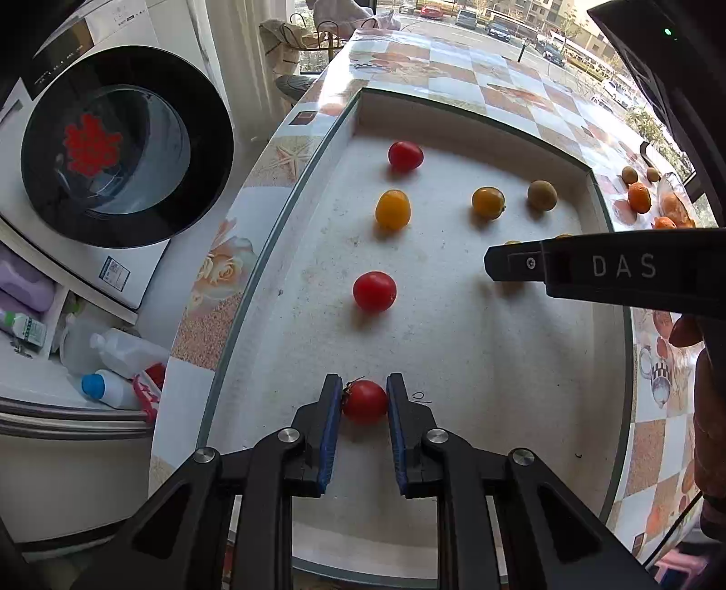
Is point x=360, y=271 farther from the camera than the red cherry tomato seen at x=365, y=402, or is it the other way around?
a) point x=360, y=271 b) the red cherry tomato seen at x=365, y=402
a)
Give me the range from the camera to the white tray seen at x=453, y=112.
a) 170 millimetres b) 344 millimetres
a)
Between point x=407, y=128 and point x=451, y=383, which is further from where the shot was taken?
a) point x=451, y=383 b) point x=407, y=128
b)
